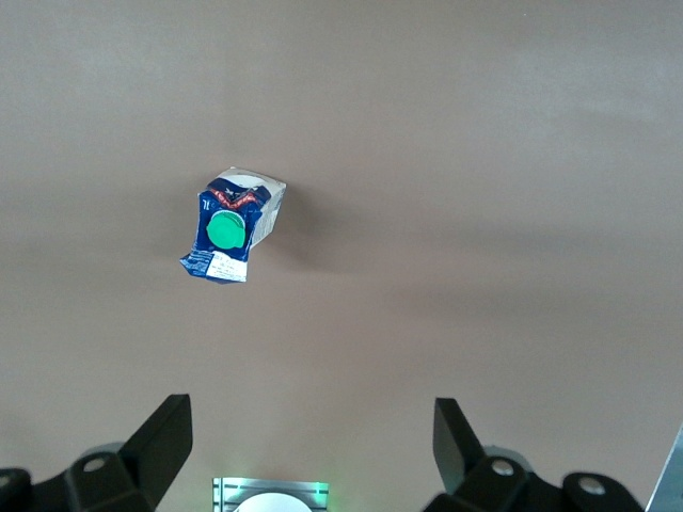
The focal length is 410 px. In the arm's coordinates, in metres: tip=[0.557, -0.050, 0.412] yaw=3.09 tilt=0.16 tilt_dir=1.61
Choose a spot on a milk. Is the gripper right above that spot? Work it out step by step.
Milk: at (233, 224)
Spot straight below the gripper: (328, 219)
Error right in the image: about -0.082 m
Error up in the image: about 0.032 m
Image right, in the arm's axes = (cos(yaw), sin(yaw)) = (cos(3.09), sin(3.09)) = (-0.999, 0.052)
Image up, in the arm's axes = (-sin(yaw), cos(yaw)) = (-0.052, -0.999)
Move = error right * image right + error up * image up = -0.082 * (-0.999, 0.052) + 0.032 * (-0.052, -0.999) = (0.080, -0.036) m
Target = tip + move = (0.557, -0.050) + (0.080, -0.036) = (0.637, -0.086) m
Distance to move = sqrt(0.080^2 + (-0.036)^2) = 0.088 m
Lined up (within 0.02 m)? 0.088 >= 0.02, so no
